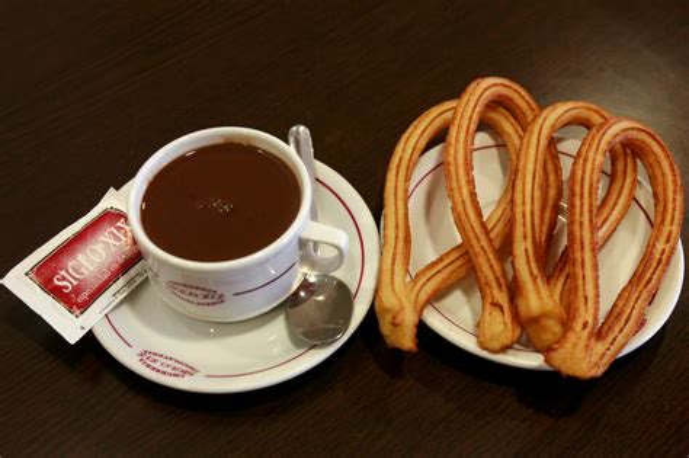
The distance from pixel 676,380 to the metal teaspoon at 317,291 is 8.2 in.
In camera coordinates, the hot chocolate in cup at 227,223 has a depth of 20.2 in.
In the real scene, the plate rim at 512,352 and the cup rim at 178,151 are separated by 8.3 in, point to point.
